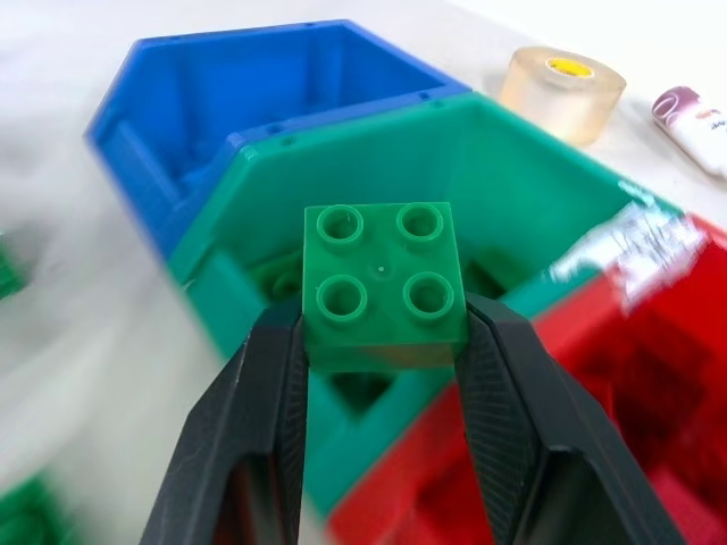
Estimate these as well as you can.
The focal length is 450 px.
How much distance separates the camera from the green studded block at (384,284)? 9.3cm
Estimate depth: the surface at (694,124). 39.5cm
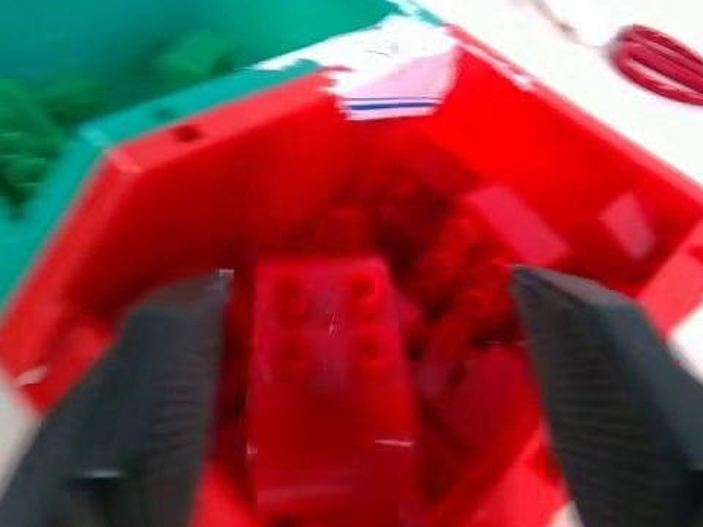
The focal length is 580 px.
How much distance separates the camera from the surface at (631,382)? 6.6cm
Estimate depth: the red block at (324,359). 12.9cm
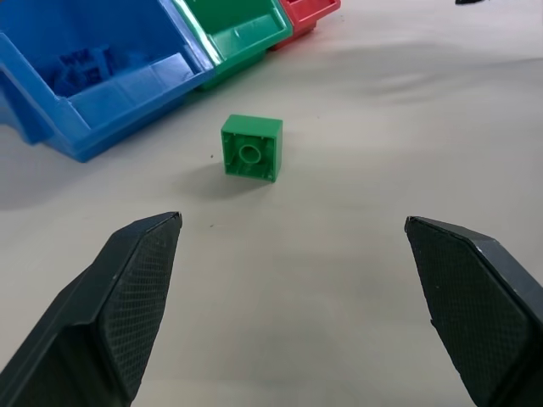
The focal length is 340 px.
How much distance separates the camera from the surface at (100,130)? 18.9cm
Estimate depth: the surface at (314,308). 13.3cm
